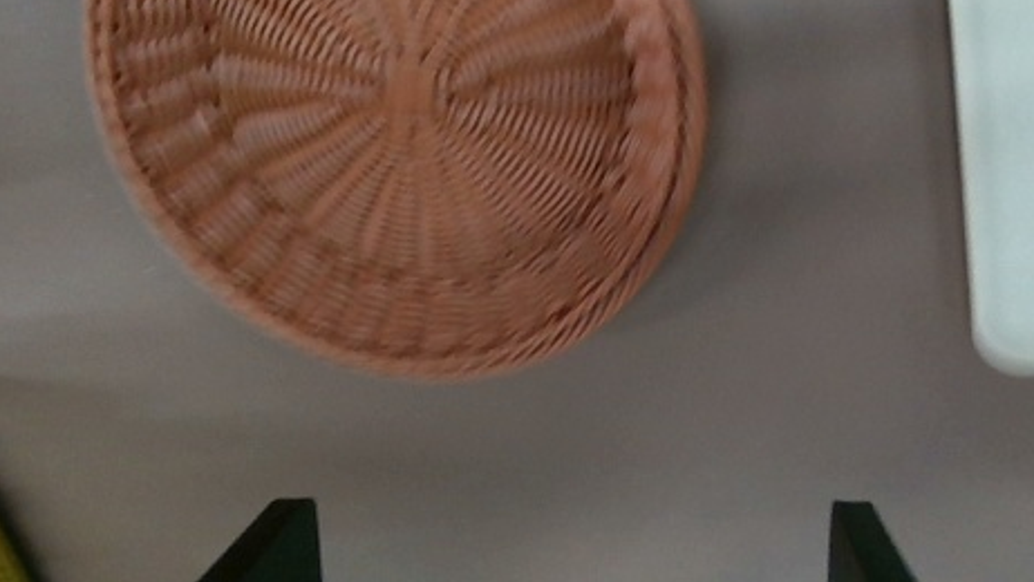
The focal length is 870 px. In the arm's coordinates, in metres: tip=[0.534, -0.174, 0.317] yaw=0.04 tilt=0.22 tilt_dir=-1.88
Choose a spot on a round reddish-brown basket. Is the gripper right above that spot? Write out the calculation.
Round reddish-brown basket: at (399, 66)
Where the gripper would land: (657, 146)
Offset right in the picture ~ -0.133 m
Offset up in the picture ~ 0.030 m
Picture right, in the arm's axes = (cos(yaw), sin(yaw)) = (cos(0.04), sin(0.04)) = (0.999, 0.040)
Picture up, in the arm's axes = (-sin(yaw), cos(yaw)) = (-0.040, 0.999)
Move = offset right * picture right + offset up * picture up = -0.133 * (0.999, 0.040) + 0.030 * (-0.040, 0.999) = (-0.134, 0.025) m
Target = tip + move = (0.534, -0.174) + (-0.134, 0.025) = (0.400, -0.149) m
Distance to move = sqrt((-0.134)**2 + 0.025**2) = 0.136 m
Lined up (within 0.02 m)? 0.136 >= 0.02, so no
